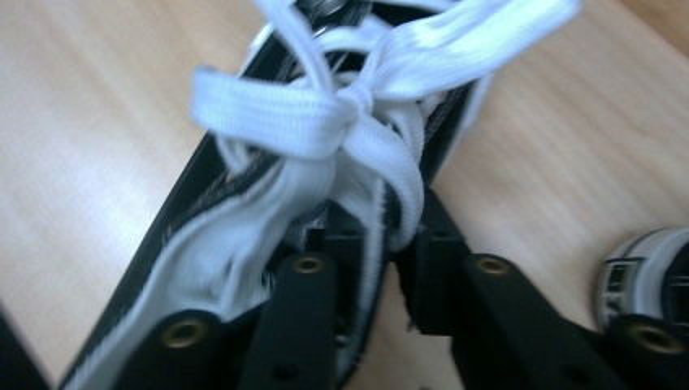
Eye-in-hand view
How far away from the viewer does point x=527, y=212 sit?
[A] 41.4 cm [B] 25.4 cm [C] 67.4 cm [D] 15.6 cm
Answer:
[D] 15.6 cm
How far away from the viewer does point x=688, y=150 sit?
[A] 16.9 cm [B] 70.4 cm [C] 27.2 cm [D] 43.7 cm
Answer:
[A] 16.9 cm
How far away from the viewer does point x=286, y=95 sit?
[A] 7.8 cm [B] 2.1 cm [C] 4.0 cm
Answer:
[A] 7.8 cm
